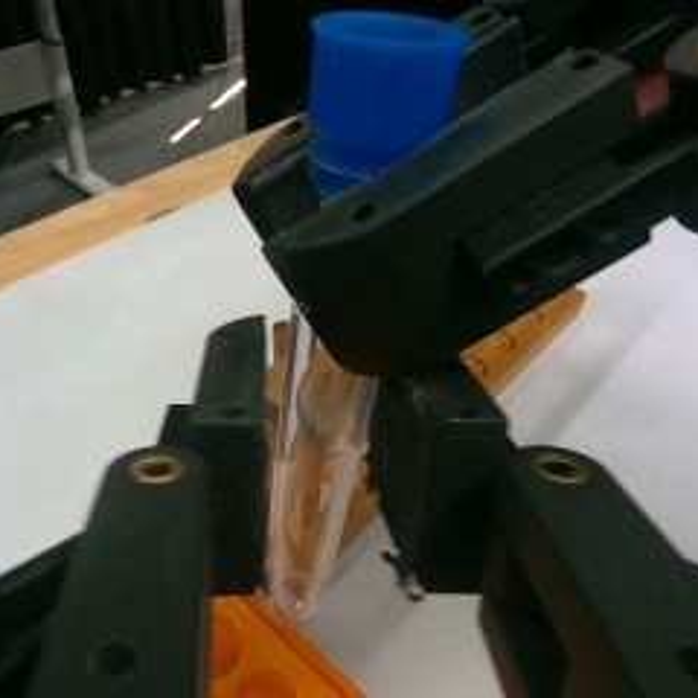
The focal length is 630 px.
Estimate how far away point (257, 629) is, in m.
0.18
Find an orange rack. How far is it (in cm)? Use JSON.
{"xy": [263, 667], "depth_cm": 17.7}
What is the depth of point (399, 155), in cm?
7.0
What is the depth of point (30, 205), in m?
1.82
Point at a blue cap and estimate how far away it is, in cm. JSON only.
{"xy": [382, 79], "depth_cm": 6.5}
